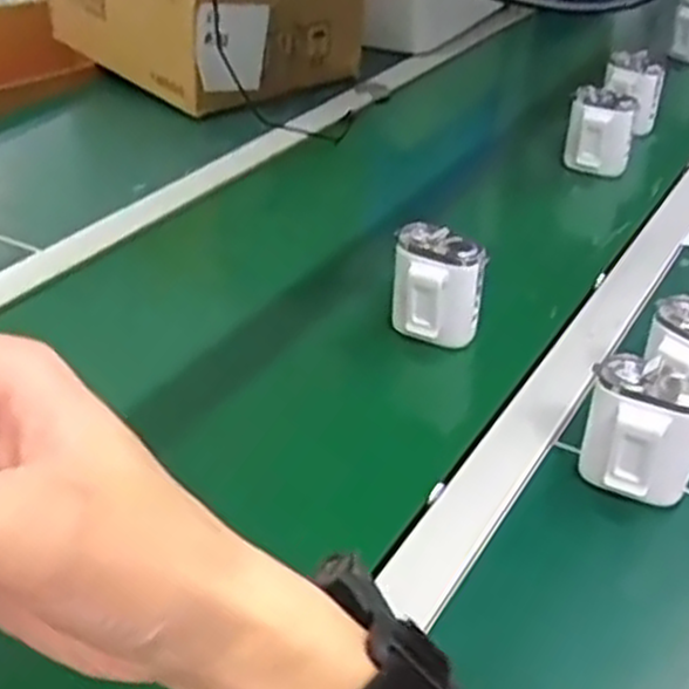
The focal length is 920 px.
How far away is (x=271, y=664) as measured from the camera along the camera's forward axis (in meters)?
0.237

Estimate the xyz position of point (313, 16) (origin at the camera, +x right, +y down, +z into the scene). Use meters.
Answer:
(-0.039, -0.416, 1.186)

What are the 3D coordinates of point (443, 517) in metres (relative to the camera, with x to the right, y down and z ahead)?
(0.075, 0.131, 0.693)

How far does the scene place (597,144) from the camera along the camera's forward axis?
3.262 ft

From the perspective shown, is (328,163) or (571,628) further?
(328,163)

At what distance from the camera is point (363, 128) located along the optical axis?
47.15 inches

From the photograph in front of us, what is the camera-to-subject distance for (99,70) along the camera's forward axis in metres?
1.232

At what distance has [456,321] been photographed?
712mm

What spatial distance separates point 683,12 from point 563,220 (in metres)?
0.491

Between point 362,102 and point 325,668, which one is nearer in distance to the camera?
point 325,668

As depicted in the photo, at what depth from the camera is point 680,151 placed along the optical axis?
1435 mm

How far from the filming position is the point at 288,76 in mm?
1178

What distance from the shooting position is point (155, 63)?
1.140 m

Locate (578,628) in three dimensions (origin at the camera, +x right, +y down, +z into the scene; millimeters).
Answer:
(125, 152, 487)

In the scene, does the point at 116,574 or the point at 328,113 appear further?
the point at 328,113

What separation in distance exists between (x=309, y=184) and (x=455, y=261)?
0.519m

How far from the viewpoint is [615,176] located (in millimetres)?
1014

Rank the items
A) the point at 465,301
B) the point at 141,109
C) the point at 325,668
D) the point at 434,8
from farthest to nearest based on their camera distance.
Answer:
the point at 434,8 → the point at 141,109 → the point at 465,301 → the point at 325,668

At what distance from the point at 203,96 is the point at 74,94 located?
164mm

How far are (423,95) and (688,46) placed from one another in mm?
423

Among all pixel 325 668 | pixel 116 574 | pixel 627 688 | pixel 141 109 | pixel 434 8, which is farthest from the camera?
pixel 434 8

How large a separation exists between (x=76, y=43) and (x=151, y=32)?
0.186m

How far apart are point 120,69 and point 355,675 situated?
1099mm
